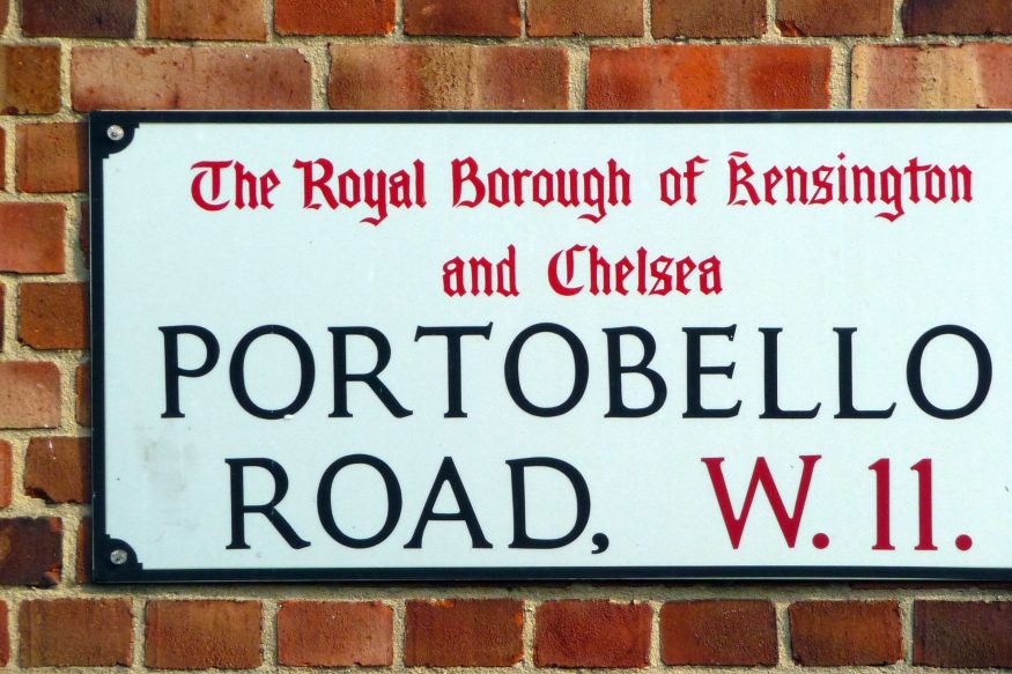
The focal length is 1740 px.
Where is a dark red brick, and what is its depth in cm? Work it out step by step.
Location: (718, 634)
Endpoints: (660, 632), (776, 634)
Apparent span = √((776 − 660)² + (634 − 632)²) = 116 px
Real span ≈ 10.3 cm
Distance = focal length × real span / apparent span = 1740 × 10.3 / 116 = 154.5 cm
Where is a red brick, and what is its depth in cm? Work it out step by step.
Location: (708, 78)
Endpoints: (588, 78), (829, 75)
Apparent span = √((829 − 588)² + (78 − 75)²) = 241 px
Real span ≈ 21.5 cm
Distance = focal length × real span / apparent span = 1740 × 21.5 / 241 = 155.2 cm
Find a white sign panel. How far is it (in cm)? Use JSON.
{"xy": [582, 346], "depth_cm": 153.2}
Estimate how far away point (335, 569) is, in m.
1.539
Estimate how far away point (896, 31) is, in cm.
154.3
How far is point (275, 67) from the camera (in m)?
1.546
